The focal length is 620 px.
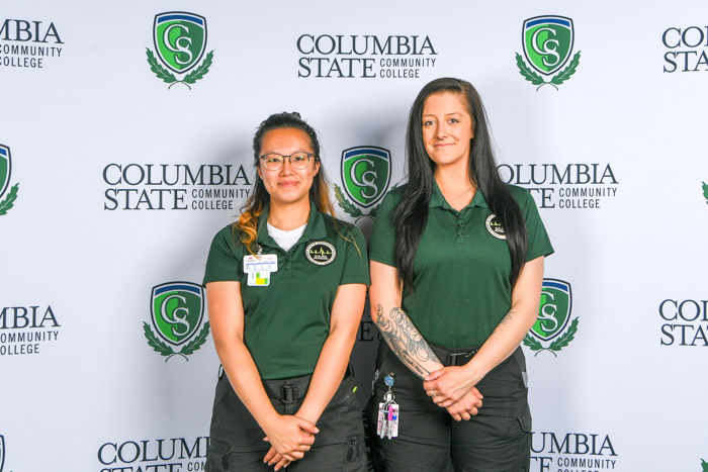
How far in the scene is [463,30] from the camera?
226 centimetres

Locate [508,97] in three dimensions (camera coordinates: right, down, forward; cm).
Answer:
(56, -50, 227)

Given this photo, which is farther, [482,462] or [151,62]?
[151,62]

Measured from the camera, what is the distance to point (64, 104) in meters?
2.15

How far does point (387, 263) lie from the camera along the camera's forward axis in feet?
5.86

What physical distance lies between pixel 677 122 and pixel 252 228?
156cm

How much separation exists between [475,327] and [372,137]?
856 millimetres

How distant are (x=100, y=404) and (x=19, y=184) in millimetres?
814

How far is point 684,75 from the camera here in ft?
7.30

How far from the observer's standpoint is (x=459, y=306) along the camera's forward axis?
1.73 meters

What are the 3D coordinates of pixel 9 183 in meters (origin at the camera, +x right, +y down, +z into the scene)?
(-1.17, -0.18, 2.12)

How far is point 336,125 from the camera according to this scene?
89.1 inches

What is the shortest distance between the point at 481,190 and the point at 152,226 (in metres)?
1.17

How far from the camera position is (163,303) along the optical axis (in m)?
2.24

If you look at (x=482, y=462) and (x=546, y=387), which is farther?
(x=546, y=387)

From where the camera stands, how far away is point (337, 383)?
5.46ft

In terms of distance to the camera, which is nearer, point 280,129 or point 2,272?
point 280,129

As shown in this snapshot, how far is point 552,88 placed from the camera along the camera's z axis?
2260 millimetres

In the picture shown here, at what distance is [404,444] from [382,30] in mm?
1418

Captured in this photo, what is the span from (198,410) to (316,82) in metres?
1.27

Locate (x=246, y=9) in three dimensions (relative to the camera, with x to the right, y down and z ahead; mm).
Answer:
(-385, -809, 2229)
